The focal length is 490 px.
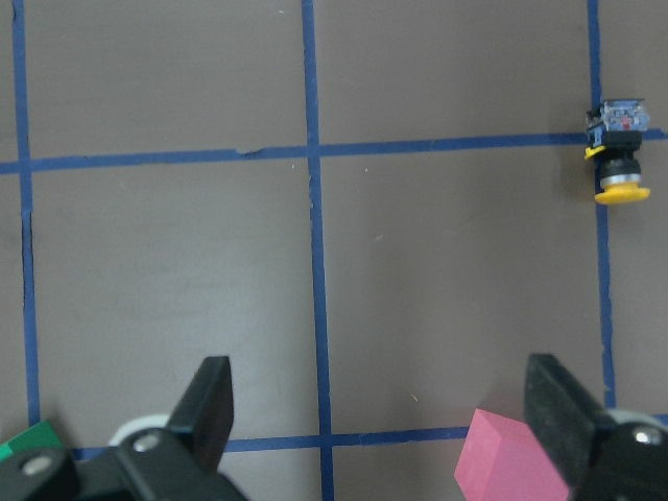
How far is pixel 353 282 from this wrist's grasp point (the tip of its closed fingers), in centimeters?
24.4

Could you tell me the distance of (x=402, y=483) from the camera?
402mm

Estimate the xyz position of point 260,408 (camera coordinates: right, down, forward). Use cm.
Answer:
(-6.7, 13.1, 40.1)

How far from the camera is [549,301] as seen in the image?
0.405 metres

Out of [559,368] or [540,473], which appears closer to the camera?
[559,368]

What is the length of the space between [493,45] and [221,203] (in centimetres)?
26.0

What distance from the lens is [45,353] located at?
15.69 inches

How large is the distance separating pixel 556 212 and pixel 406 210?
126mm

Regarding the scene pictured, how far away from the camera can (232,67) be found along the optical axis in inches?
15.78

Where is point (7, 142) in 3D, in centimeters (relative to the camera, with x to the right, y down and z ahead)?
(-27.4, -8.7, 39.8)

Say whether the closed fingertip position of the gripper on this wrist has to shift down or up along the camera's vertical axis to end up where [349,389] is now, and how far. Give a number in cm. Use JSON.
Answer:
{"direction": "down", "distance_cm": 7.7}

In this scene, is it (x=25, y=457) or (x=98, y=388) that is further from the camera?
(x=98, y=388)

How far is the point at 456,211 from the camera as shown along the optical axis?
404 mm

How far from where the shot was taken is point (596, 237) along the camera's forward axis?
407mm

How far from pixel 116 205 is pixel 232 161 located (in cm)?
10.1

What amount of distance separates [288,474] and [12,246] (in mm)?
294

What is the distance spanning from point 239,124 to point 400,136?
13.3cm

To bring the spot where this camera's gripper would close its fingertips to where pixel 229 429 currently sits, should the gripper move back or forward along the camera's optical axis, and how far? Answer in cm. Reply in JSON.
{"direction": "back", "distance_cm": 1.9}

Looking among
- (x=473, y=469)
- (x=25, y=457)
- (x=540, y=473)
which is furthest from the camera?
(x=473, y=469)

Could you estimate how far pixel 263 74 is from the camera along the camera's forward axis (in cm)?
40.1

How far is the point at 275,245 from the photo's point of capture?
402mm

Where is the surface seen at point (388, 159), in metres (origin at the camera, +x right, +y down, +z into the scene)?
(0.038, -0.074, 0.403)

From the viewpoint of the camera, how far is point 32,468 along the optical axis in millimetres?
91

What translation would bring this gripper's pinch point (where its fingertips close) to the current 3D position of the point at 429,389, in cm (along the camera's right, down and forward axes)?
(6.0, 7.8, 24.4)

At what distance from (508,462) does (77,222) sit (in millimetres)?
379

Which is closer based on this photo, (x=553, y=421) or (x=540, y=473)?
(x=553, y=421)

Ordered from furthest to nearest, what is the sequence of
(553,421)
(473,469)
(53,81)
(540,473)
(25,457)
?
(53,81) > (473,469) > (540,473) > (553,421) > (25,457)
